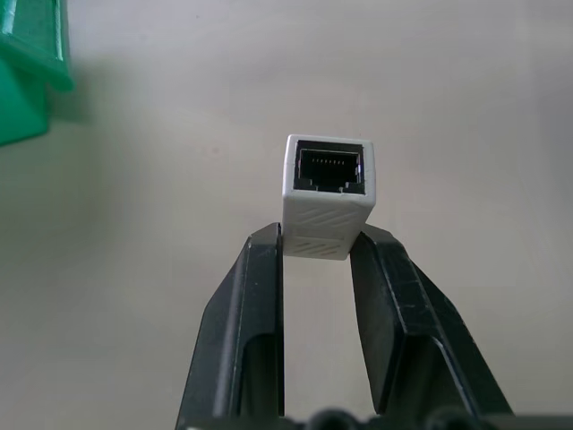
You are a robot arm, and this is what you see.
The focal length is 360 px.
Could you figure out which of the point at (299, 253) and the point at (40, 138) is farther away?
The point at (40, 138)
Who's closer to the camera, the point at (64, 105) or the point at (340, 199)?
The point at (340, 199)
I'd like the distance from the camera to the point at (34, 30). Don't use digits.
Eighteen centimetres
